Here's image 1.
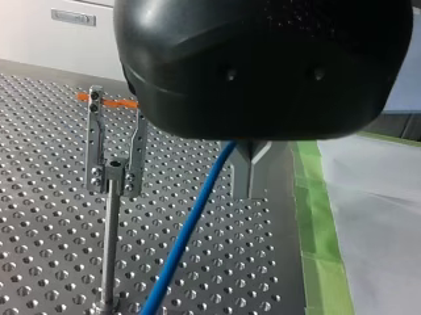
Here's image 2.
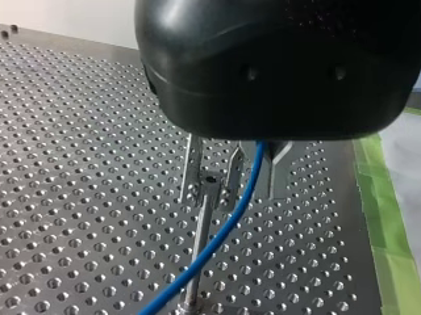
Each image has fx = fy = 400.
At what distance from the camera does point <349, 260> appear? Seen from the camera, point <349, 260> lies at a depth of 35.2 centimetres.
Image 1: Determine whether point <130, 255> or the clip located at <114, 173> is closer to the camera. Comparing how far point <130, 255> and the clip located at <114, 173> are from the camera, the nearer is the clip located at <114, 173>.
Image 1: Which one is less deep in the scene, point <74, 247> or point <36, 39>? From the camera's viewpoint, the closer of point <74, 247> and point <36, 39> is point <74, 247>.
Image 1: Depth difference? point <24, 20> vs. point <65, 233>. Depth-wise, point <24, 20> exceeds point <65, 233> by 74.6 centimetres.
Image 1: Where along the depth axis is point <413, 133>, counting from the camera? Point <413, 133> has a depth from the camera of 117.8 centimetres.
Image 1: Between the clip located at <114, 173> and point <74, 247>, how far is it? Between point <74, 247> and the clip located at <114, 173>, the distance is 13.7 centimetres.
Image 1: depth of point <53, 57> The range from the camera to point <53, 57> is 113.7 centimetres.
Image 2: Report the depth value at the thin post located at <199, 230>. The range from the camera to the thin post located at <199, 230> is 24.8 centimetres.
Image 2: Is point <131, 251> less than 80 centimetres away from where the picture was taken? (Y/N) Y
